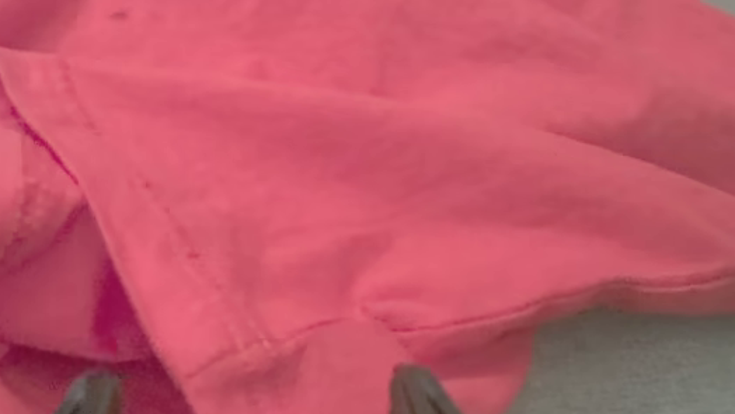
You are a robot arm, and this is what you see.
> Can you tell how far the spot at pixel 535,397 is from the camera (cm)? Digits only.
18.5
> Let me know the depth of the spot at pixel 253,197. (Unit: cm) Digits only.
15.4
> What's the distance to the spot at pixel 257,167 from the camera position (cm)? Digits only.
16.0
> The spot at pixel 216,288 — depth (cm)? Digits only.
11.5
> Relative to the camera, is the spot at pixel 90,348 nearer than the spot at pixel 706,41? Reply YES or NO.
YES
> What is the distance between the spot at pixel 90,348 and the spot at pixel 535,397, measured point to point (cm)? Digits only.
11.8
